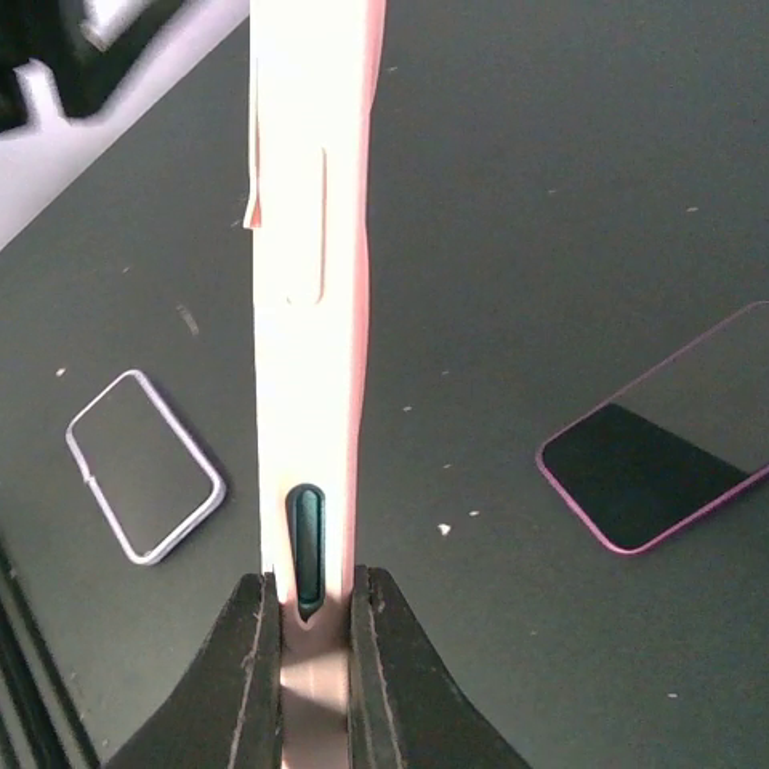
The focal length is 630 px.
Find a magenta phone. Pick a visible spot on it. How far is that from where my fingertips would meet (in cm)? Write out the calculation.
Where the fingertips would meet: at (313, 604), depth ≈ 9.6 cm
Magenta phone: at (712, 420), depth ≈ 30.4 cm
Forward = object depth - fingertip depth = 30.4 - 9.6 = 20.8 cm
Right of the fingertips ≈ 20.2 cm
Down from the fingertips ≈ -1.7 cm
Distance = √(forward² + right² + down²) = √(20.8² + 20.2² + (-1.7)²) = 29.0 cm
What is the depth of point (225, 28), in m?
0.80
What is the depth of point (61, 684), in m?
0.39
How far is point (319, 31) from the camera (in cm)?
7.0
